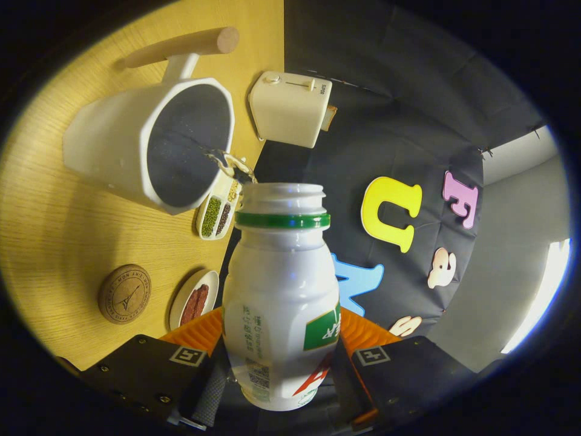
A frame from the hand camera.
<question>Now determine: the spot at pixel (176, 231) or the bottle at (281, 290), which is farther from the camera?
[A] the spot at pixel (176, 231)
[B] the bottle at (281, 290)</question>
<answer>A</answer>
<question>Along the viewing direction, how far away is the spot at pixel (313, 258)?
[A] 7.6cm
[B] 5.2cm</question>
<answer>A</answer>
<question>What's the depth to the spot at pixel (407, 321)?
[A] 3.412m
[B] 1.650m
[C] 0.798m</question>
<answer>C</answer>
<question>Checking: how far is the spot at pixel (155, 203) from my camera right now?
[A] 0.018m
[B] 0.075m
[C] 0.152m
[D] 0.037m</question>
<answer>B</answer>
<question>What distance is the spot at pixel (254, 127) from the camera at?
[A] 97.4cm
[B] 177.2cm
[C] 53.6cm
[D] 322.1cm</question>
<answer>C</answer>
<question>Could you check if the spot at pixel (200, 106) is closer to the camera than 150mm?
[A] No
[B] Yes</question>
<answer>B</answer>
